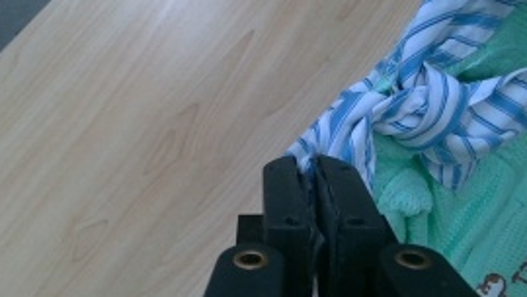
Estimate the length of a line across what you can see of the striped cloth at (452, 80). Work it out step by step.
True span ≈ 4.1 cm
Opposite edges: (403, 39), (517, 134)
Span in the image = √((517 - 403)² + (134 - 39)²) = 148 px
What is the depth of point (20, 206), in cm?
28.8
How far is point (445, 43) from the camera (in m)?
0.13
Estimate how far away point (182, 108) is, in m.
0.30
